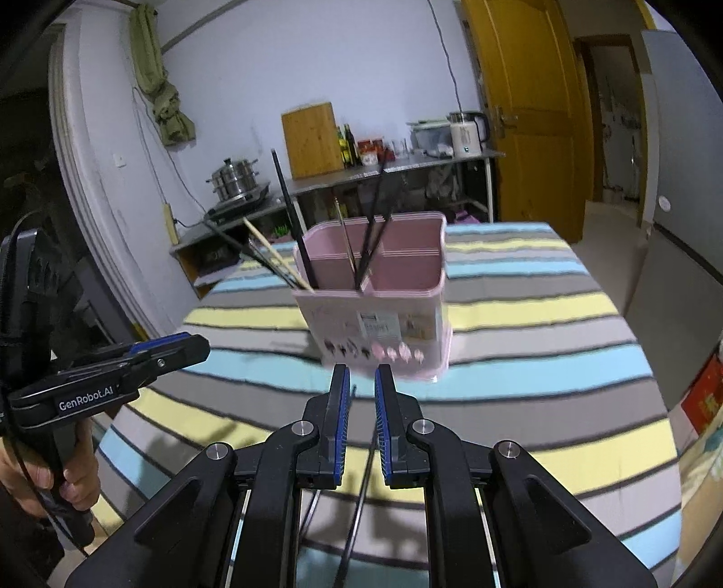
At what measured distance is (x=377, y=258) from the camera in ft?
0.854

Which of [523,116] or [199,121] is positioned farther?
[199,121]

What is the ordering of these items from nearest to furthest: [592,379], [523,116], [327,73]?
[592,379] → [523,116] → [327,73]

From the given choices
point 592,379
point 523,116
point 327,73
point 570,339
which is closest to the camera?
point 592,379

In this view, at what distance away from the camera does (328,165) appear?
1472mm

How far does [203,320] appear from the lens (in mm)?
468

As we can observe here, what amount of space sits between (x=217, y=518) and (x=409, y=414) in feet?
0.223

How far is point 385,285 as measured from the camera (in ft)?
0.893

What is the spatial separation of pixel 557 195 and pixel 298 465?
2019mm

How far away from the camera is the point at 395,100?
1.337m

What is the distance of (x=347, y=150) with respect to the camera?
4.786 ft

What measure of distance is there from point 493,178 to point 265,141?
1368 mm

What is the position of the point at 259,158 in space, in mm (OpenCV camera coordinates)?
(-616, -893, 1466)

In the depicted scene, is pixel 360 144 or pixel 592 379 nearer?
pixel 592 379

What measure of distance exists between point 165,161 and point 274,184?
73.9 centimetres

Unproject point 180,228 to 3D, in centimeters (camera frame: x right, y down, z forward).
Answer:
(-104.2, -43.4, 132.9)

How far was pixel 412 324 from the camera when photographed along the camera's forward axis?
0.236m

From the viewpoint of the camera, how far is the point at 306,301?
26.2 cm

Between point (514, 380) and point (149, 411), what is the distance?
48.4cm

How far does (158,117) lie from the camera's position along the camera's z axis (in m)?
1.051

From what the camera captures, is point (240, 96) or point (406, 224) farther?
point (240, 96)

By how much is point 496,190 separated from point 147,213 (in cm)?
192.0

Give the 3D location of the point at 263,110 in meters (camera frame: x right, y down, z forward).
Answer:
(-0.580, -1.158, 1.303)
